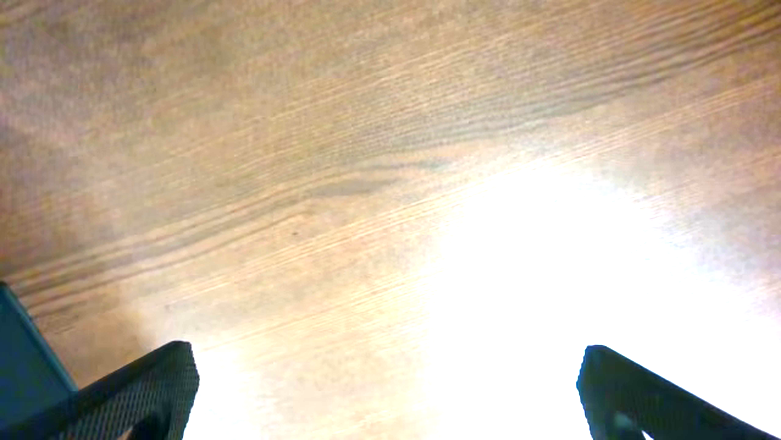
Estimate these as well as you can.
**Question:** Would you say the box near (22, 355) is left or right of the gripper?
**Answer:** left

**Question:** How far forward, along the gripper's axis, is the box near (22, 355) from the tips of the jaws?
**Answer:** 5.5 inches

